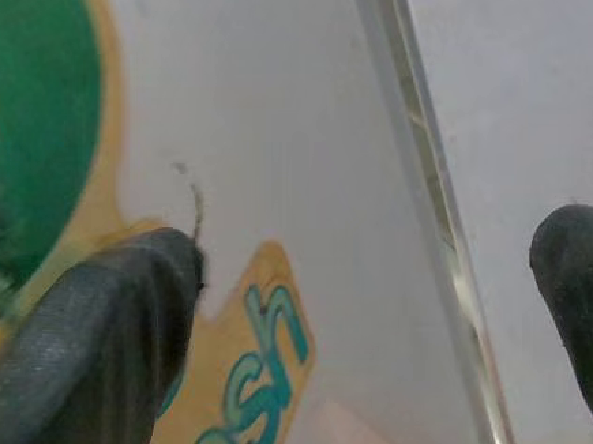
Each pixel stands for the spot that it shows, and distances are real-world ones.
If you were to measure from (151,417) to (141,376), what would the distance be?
1.0 cm

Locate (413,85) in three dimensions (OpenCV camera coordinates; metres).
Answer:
(0.078, -0.090, 0.356)

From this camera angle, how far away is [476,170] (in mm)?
387

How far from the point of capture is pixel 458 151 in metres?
0.378

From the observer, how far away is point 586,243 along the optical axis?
0.083 m

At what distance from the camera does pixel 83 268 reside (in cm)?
7.8

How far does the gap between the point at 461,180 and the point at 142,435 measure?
1.125 ft

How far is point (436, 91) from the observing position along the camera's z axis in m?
0.355

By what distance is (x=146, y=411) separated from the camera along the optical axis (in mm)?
84

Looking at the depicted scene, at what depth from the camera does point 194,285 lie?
0.100 meters

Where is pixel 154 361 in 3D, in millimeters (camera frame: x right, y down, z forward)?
(-21, 21, 85)

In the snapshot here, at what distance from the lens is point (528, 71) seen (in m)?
0.361

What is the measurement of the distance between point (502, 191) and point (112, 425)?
0.375 metres

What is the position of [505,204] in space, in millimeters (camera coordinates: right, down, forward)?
(157, -13, 405)

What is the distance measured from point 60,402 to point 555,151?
0.403 meters

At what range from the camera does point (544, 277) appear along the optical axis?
0.096 meters
